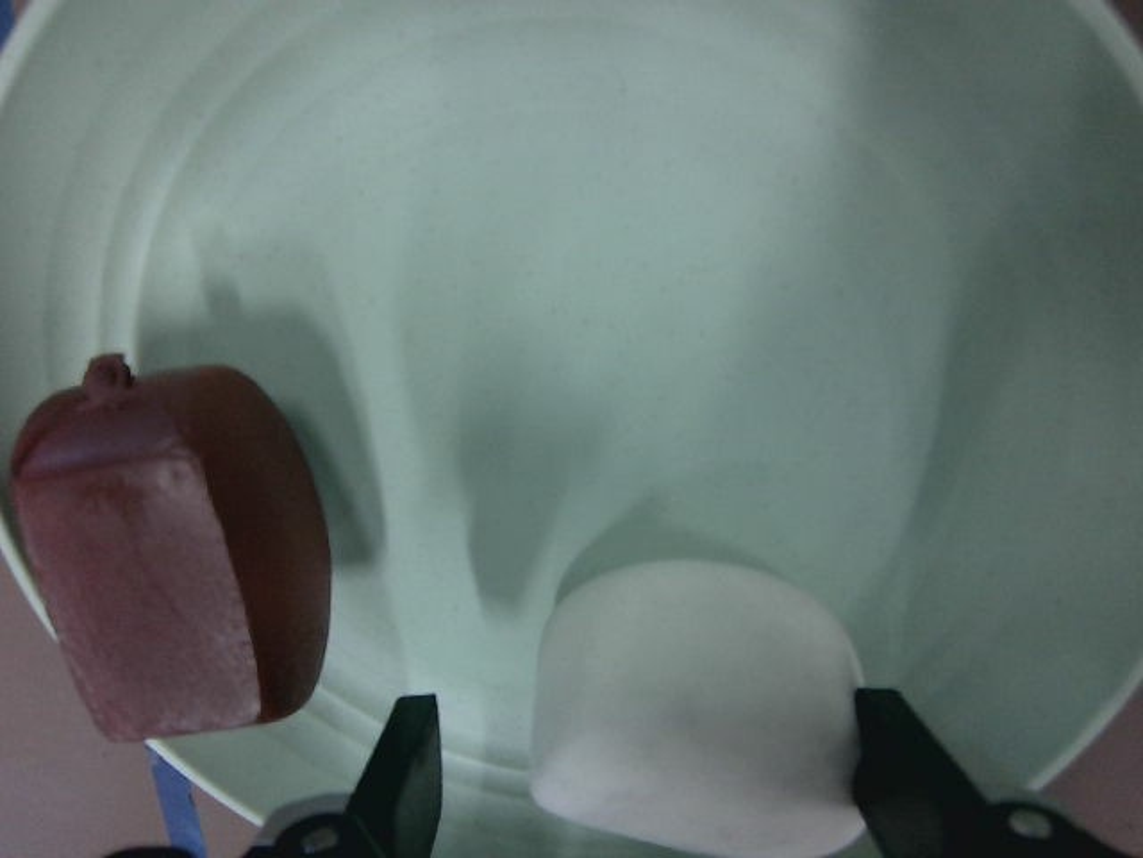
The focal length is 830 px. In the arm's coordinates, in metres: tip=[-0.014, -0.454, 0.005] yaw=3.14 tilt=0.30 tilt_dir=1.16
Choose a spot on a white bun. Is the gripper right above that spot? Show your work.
White bun: at (688, 705)
Where the gripper would land: (640, 729)
Gap right in the picture ≈ 0.008 m
Gap up in the picture ≈ 0.022 m
Picture right, in the arm's axes = (cos(yaw), sin(yaw)) = (cos(3.14), sin(3.14)) = (-1.000, 0.002)
Picture up, in the arm's axes = (-sin(yaw), cos(yaw)) = (-0.002, -1.000)
Move = gap right × picture right + gap up × picture up = 0.008 × (-1.000, 0.002) + 0.022 × (-0.002, -1.000) = (-0.008, -0.022) m
Goal = tip + move = (-0.014, -0.454) + (-0.008, -0.022) = (-0.022, -0.476) m
Distance to move = √((-0.008)² + (-0.022)²) = 0.023 m
Lined up (within 0.02 m)? 0.023 ≥ 0.02, so no
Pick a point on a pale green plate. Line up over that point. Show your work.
Pale green plate: at (625, 269)
Where the gripper would land: (640, 729)
Gap right in the picture ≈ -0.004 m
Gap up in the picture ≈ 0.088 m
Picture right, in the arm's axes = (cos(yaw), sin(yaw)) = (cos(3.14), sin(3.14)) = (-1.000, 0.002)
Picture up, in the arm's axes = (-sin(yaw), cos(yaw)) = (-0.002, -1.000)
Move = gap right × picture right + gap up × picture up = -0.004 × (-1.000, 0.002) + 0.088 × (-0.002, -1.000) = (0.004, -0.088) m
Goal = tip + move = (-0.014, -0.454) + (0.004, -0.088) = (-0.010, -0.542) m
Distance to move = √(0.004² + (-0.088)²) = 0.088 m
Lined up already (within 0.02 m)? 0.088 ≥ 0.02, so no
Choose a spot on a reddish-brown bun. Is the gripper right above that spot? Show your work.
Reddish-brown bun: at (170, 546)
Where the gripper would land: (640, 729)
Gap right in the picture ≈ -0.069 m
Gap up in the picture ≈ 0.054 m
Picture right, in the arm's axes = (cos(yaw), sin(yaw)) = (cos(3.14), sin(3.14)) = (-1.000, 0.002)
Picture up, in the arm's axes = (-sin(yaw), cos(yaw)) = (-0.002, -1.000)
Move = gap right × picture right + gap up × picture up = -0.069 × (-1.000, 0.002) + 0.054 × (-0.002, -1.000) = (0.069, -0.054) m
Goal = tip + move = (-0.014, -0.454) + (0.069, -0.054) = (0.055, -0.508) m
Distance to move = √(0.069² + (-0.054)²) = 0.088 m
Lined up (within 0.02 m)? 0.088 ≥ 0.02, so no
